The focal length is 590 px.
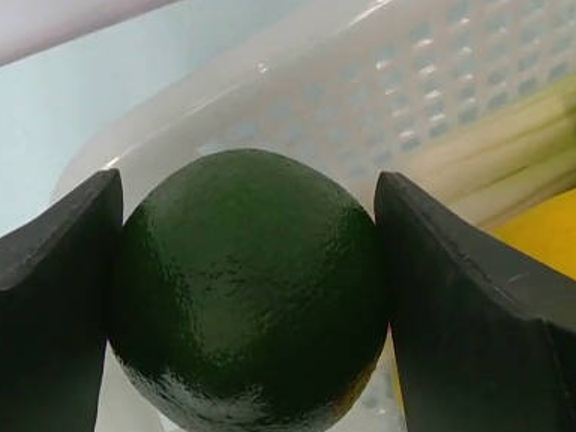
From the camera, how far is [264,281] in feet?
0.364

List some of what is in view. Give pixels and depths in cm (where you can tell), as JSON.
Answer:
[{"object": "dark green ball", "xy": [248, 288], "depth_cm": 11.0}, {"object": "white basket", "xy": [482, 41]}]

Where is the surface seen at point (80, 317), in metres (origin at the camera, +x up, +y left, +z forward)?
(-0.019, 0.039, 0.109)

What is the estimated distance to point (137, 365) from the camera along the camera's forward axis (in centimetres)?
11.8

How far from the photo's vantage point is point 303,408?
0.371ft

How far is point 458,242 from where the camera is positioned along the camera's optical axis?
102 millimetres

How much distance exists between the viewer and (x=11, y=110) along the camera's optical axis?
284mm

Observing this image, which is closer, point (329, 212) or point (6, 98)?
point (329, 212)

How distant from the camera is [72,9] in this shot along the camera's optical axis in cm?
27.5

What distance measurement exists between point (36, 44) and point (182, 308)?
0.750 ft

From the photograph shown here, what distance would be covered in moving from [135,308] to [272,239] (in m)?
0.031

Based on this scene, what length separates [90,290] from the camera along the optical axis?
0.115 metres

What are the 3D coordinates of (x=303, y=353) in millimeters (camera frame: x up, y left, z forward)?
(-25, -3, 111)

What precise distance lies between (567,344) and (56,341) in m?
0.077

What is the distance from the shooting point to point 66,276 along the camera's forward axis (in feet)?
0.332

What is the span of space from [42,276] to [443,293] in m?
0.065

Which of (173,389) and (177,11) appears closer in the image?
(173,389)

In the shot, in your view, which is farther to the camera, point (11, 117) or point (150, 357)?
point (11, 117)
